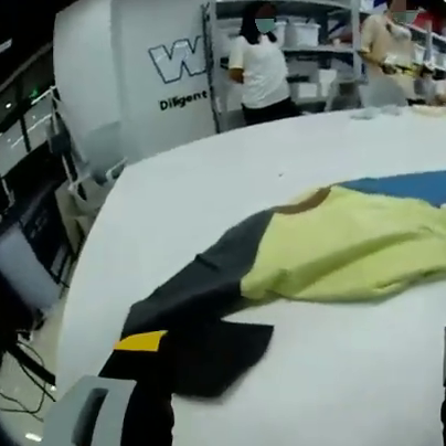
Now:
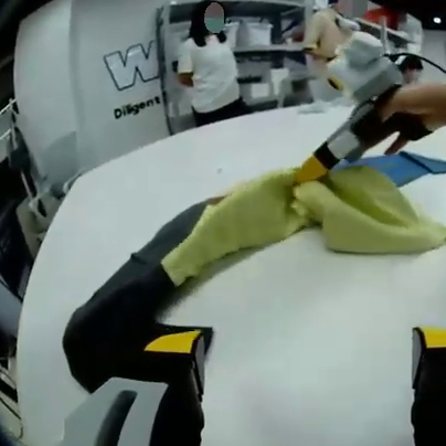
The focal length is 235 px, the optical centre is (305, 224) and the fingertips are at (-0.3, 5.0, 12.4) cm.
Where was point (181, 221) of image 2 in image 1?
[248, 227]
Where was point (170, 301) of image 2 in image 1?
[235, 302]
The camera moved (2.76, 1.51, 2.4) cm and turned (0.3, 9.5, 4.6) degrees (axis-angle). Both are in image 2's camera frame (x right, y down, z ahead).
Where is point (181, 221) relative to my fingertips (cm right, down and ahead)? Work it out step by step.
In image 1: (248, 227)
Lens distortion: too large to triangulate
Estimated depth ≈ 29.3 cm
Right of the camera ≈ -17.1 cm
Down from the camera ≈ -0.5 cm
From the fingertips = (right, down, depth) - fingertips = (-17.1, -0.5, 29.3) - (-0.3, 5.0, 12.4) = (-16.8, -5.5, 16.9) cm
Is that point where the fingertips would close? no
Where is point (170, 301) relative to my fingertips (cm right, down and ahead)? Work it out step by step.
In image 1: (235, 302)
Lens distortion: too large to triangulate
Estimated depth ≈ 20.0 cm
Right of the camera ≈ -13.6 cm
Down from the camera ≈ 7.8 cm
From the fingertips = (right, down, depth) - fingertips = (-13.6, 7.8, 20.0) - (-0.3, 5.0, 12.4) = (-13.3, 2.8, 7.6) cm
Is that point where the fingertips would close? no
